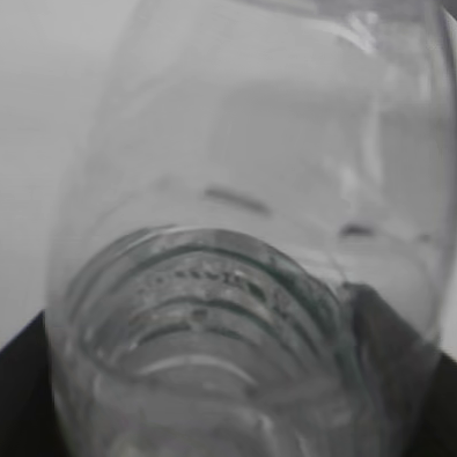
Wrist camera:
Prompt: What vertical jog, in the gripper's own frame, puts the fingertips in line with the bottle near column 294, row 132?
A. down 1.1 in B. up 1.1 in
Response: A

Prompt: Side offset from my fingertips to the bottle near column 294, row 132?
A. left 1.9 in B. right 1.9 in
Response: B

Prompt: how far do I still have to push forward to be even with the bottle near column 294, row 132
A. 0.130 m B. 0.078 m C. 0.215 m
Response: C

